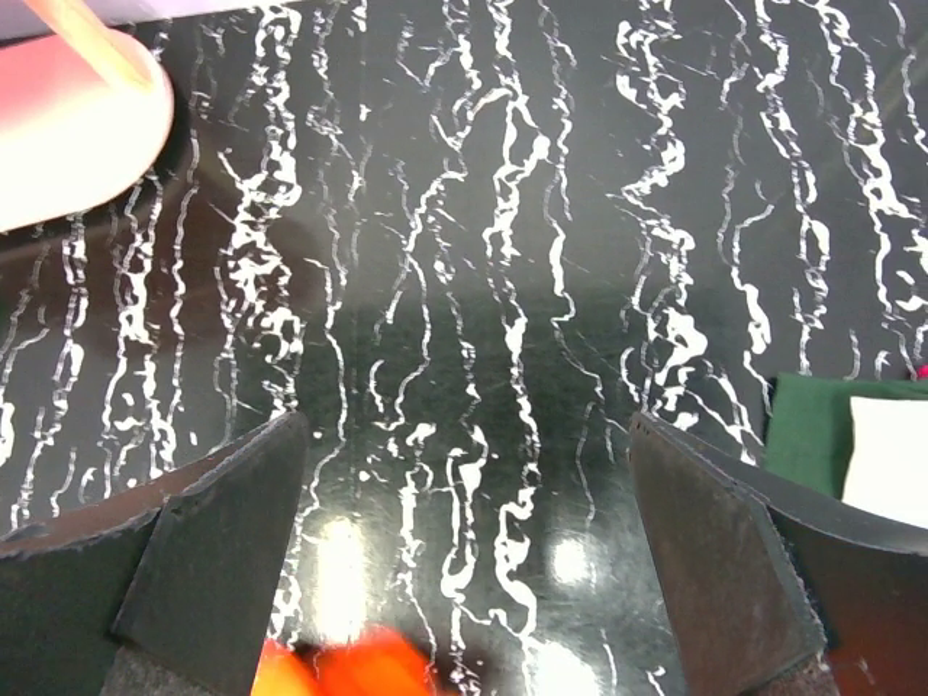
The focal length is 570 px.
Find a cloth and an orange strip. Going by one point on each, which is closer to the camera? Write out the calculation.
Cloth: at (809, 434), depth ≈ 38.1 cm
Orange strip: at (118, 64), depth ≈ 45.6 cm
Depths: 38.1 < 45.6
Closer to the camera: cloth
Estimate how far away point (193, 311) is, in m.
0.47
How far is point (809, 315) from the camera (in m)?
0.41
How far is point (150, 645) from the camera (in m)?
0.08
